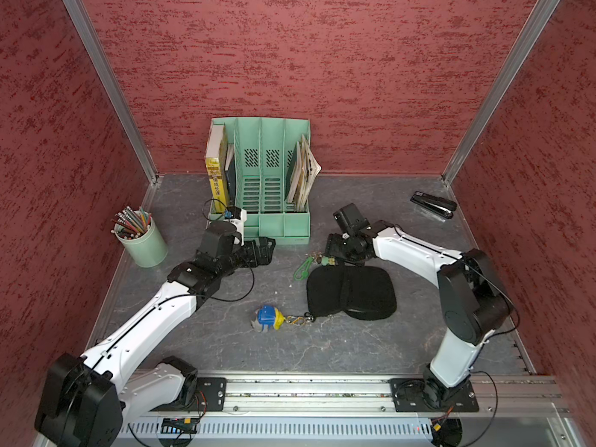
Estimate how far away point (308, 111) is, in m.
1.04
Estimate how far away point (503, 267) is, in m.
0.97
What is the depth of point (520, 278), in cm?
89.7
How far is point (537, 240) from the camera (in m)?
0.83
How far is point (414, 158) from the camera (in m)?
1.21
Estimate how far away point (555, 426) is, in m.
0.73
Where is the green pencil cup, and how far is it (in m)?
(140, 237), 0.860 m
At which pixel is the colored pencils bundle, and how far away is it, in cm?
(129, 224), 91.0 cm
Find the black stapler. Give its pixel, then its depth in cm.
(447, 207), 109.1 cm
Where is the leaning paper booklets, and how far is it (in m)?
(307, 169), 0.949 m
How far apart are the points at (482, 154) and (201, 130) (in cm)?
97.9
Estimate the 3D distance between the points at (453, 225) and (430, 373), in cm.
58.2
